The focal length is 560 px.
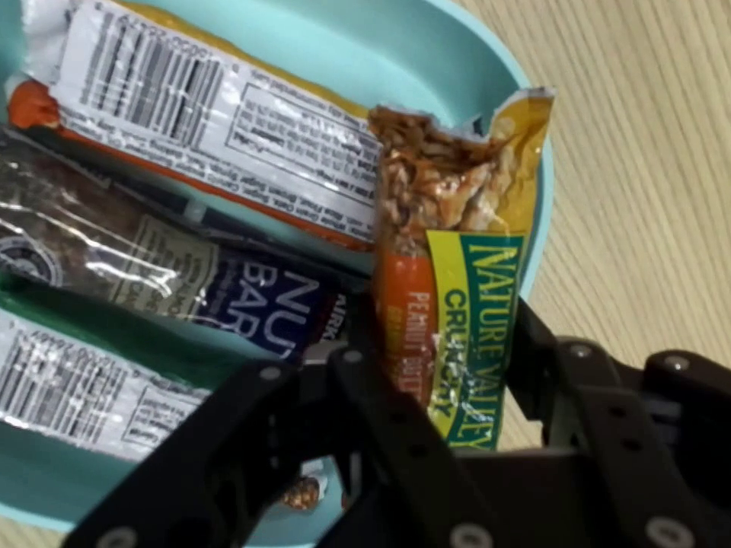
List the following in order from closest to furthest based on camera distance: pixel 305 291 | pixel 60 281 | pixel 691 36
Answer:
pixel 60 281 < pixel 305 291 < pixel 691 36

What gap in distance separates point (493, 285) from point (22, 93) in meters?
0.14

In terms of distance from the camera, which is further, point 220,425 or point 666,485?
point 220,425

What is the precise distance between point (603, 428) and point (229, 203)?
5.03 inches

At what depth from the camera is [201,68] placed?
0.14 meters

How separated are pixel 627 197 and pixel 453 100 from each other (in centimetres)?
8.4

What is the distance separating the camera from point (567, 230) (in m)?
0.22

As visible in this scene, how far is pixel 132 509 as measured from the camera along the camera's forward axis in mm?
81

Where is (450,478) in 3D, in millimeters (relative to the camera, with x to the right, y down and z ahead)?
(12, 29, 81)

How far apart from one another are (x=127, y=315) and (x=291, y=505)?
0.09 m

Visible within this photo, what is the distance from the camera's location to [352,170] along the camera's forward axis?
6.24 inches

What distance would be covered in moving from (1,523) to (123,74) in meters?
0.16

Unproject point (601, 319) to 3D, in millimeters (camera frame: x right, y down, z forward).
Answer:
(95, 18, 231)

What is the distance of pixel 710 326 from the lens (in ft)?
0.80

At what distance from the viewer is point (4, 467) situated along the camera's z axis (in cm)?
16.5

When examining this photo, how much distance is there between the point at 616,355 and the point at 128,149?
20.2cm

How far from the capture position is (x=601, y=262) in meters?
0.22

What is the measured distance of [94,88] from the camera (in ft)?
0.45

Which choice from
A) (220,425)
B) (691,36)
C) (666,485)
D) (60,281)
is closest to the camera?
(666,485)

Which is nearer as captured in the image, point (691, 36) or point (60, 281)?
point (60, 281)

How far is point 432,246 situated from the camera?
0.446 ft

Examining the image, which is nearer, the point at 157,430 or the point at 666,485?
the point at 666,485

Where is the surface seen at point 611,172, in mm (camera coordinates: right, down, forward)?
(93, -38, 215)
